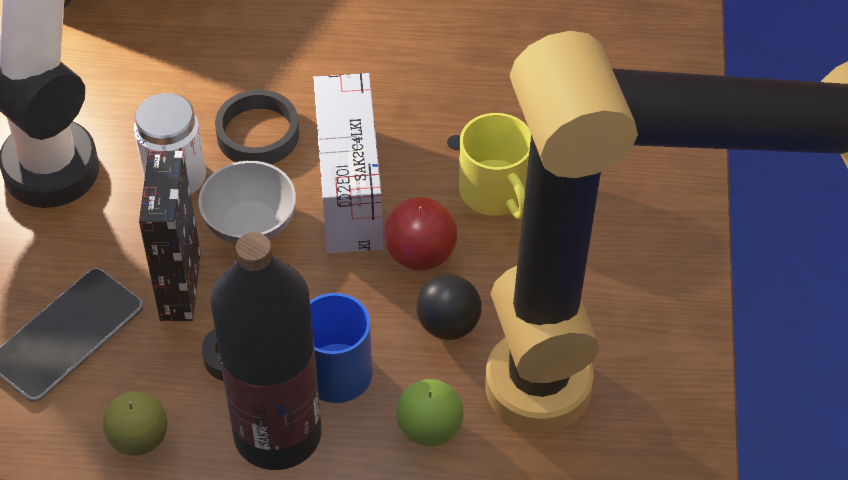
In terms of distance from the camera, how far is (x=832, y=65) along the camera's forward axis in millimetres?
2979

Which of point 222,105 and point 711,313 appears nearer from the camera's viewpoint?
point 711,313

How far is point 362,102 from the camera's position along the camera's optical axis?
194.6 centimetres

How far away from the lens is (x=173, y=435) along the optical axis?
181.7 centimetres

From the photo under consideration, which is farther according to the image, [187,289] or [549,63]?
[187,289]

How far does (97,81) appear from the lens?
2.10 m

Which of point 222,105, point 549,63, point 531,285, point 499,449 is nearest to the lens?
point 549,63

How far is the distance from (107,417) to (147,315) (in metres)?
0.16

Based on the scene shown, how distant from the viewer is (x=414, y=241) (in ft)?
6.18

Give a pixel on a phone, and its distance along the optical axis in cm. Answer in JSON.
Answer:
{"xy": [66, 334], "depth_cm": 187.9}

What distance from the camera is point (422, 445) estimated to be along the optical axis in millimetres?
1788

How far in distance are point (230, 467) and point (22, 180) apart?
41.1 cm

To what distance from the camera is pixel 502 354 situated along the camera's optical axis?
6.008 feet

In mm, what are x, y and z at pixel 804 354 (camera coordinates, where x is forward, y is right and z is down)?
(2647, 550, 166)

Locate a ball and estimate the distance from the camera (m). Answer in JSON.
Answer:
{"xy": [449, 307], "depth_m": 1.834}

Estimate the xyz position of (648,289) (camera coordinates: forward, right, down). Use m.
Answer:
(1.921, 0.235, 0.052)

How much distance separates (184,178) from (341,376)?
0.25 meters

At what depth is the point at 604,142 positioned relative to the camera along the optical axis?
4.843 ft

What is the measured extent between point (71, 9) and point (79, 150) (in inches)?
9.82
